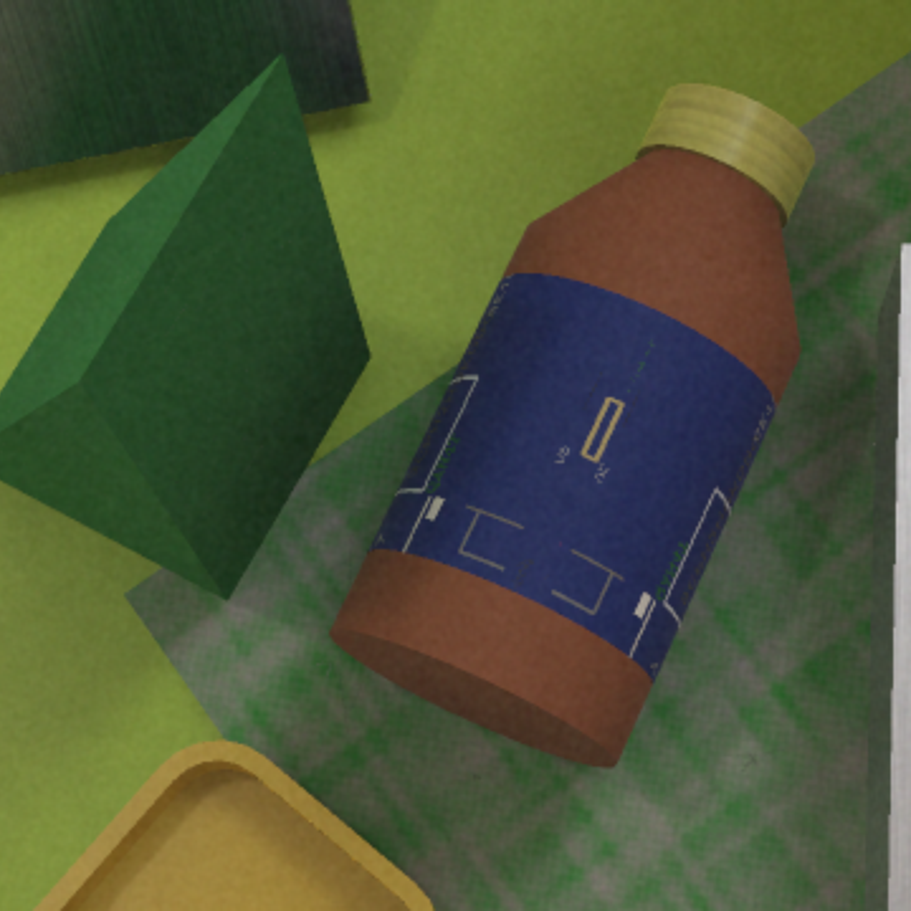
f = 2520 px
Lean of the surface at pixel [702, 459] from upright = 41°
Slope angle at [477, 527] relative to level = 18°
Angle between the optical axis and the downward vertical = 16°
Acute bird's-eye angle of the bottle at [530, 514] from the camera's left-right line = 65°
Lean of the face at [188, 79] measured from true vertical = 35°
